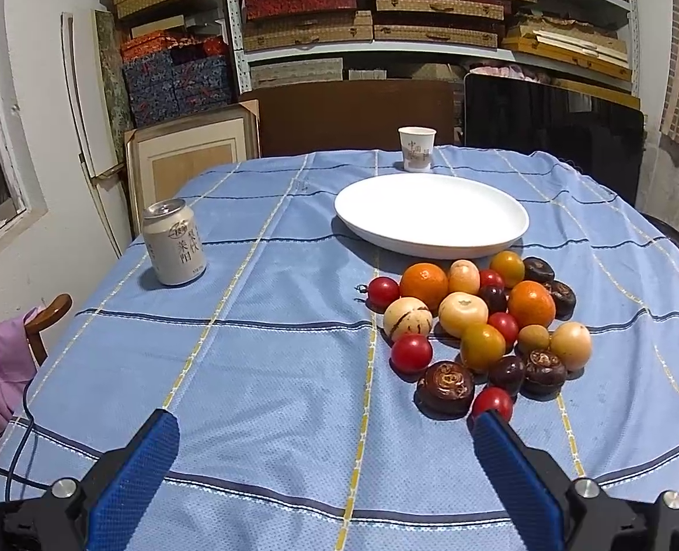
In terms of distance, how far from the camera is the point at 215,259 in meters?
0.439

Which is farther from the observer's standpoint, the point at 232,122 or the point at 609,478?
the point at 232,122

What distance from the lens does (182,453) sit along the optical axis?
210 millimetres

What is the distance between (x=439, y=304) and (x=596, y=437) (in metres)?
0.179

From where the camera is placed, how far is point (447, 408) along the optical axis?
0.226 meters

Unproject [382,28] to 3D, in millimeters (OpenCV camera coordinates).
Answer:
(185, -1022, 1219)

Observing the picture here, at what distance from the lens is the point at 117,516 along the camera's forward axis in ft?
0.185

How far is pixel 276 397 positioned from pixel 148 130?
1603 mm

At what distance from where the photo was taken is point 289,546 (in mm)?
155

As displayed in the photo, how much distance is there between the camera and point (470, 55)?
1.270 meters

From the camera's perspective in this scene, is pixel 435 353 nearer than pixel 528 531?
No

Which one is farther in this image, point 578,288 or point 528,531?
point 578,288

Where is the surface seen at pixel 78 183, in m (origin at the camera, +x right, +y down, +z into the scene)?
(-1.081, -0.419, 1.186)

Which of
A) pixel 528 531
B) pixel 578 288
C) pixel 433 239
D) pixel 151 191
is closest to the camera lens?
pixel 528 531

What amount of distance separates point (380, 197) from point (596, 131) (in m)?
1.446

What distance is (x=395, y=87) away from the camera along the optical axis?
4.403 feet

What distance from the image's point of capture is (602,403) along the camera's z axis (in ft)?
0.716

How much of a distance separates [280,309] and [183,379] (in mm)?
115

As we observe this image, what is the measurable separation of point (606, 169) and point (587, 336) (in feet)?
5.346

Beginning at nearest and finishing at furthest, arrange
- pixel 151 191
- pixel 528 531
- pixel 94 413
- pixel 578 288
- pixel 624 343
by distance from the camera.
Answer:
pixel 528 531 < pixel 94 413 < pixel 624 343 < pixel 578 288 < pixel 151 191

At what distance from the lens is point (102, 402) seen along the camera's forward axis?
24.7 cm

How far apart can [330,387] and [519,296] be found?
0.179 metres

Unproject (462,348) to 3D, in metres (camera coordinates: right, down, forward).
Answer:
(0.095, 0.055, 0.261)
